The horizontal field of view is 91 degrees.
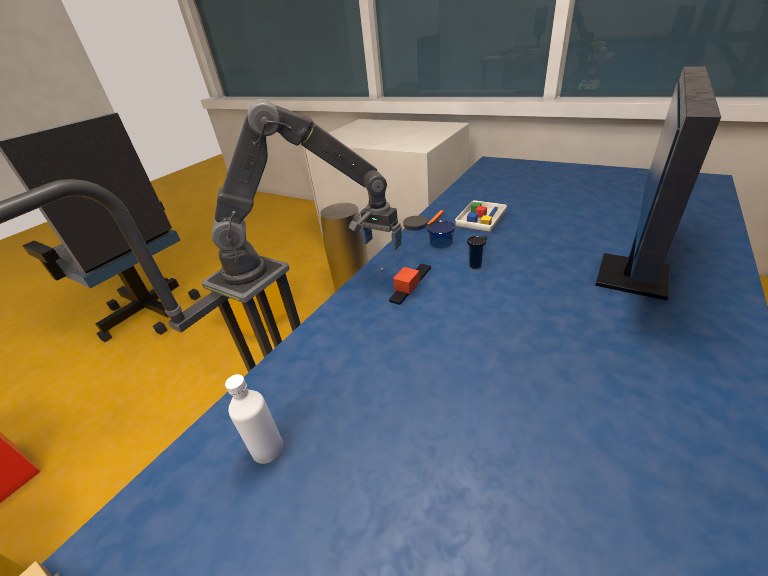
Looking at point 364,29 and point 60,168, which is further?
point 364,29

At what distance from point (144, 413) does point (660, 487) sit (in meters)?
2.11

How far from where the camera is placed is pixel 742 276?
110.5cm

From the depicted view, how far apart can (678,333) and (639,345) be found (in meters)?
0.12

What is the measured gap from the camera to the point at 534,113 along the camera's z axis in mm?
2373

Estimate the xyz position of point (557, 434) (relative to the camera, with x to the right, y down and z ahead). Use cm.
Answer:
(35.1, 29.6, 76.8)

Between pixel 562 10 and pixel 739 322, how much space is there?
1978 mm

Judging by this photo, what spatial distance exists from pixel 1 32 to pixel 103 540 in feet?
20.36

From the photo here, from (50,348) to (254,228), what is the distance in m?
1.72

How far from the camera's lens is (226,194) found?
0.98 meters

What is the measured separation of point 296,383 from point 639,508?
0.73 meters

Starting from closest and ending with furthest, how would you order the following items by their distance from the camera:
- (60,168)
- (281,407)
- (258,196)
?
(281,407) → (60,168) → (258,196)

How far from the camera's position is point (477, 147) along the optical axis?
274.5 cm

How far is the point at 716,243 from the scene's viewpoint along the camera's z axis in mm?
1252

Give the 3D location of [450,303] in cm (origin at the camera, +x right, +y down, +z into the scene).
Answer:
(19.9, 4.6, 113.7)

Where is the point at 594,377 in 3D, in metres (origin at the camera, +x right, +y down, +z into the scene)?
(0.483, 0.205, 0.871)

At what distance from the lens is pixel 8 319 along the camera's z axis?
2.71 m

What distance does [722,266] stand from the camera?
1.15 metres

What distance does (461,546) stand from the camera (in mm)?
627

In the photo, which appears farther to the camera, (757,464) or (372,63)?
(372,63)

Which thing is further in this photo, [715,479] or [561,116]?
[561,116]

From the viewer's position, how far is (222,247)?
104.0 centimetres

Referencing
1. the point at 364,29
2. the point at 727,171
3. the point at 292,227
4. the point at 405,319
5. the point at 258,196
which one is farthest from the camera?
the point at 258,196
